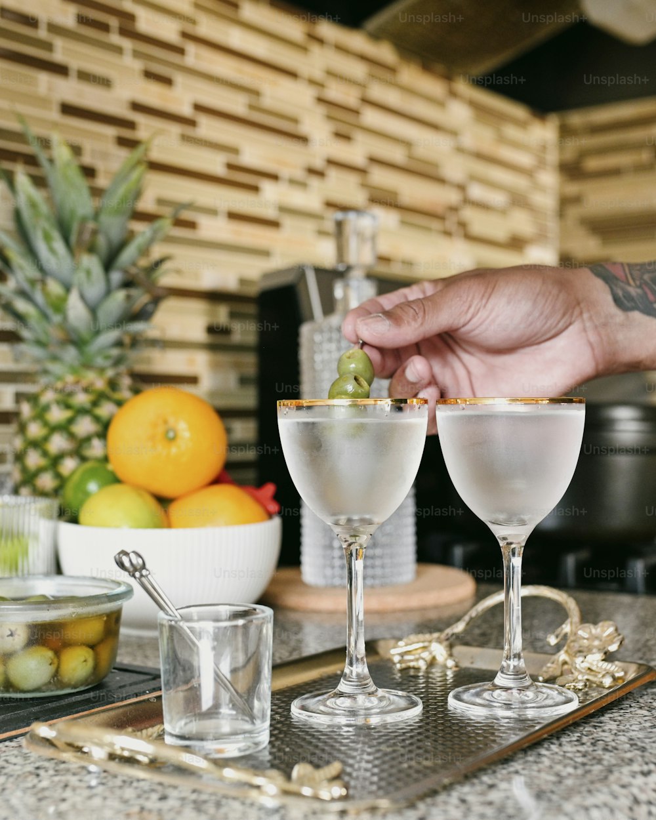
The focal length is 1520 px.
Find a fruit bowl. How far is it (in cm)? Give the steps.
Pixel: (177, 563)
Edges: (59, 561), (275, 563)
Size in pixels = √((275 - 59)² + (563 - 561)²) = 216 px
Physical size ≈ 13.2 cm
Distance from the camera = focal length · physical size / size in pixels = 1520 · 13.2 / 216 = 92.9 cm
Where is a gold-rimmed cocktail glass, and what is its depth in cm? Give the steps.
Pixel: (354, 507)
Edges: (351, 401), (357, 723)
Size in pixels = √((357 - 351)² + (723 - 401)²) = 322 px
Physical size ≈ 14.9 cm
Distance from the camera = focal length · physical size / size in pixels = 1520 · 14.9 / 322 = 70.3 cm
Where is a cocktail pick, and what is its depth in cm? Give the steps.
Pixel: (166, 607)
Edges: (122, 550), (253, 721)
Size in pixels = √((253 - 122)² + (721 - 550)²) = 215 px
Physical size ≈ 10.3 cm
Distance from the camera = focal length · physical size / size in pixels = 1520 · 10.3 / 215 = 72.8 cm
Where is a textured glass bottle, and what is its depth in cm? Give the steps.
Pixel: (315, 384)
Edges: (342, 210), (368, 584)
Size in pixels = √((368 - 342)² + (584 - 210)²) = 375 px
Physical size ≈ 27.7 cm
Distance from the camera = focal length · physical size / size in pixels = 1520 · 27.7 / 375 = 112.3 cm
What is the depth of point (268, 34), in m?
1.478
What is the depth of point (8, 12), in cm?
119.9
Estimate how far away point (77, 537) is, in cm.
93.8
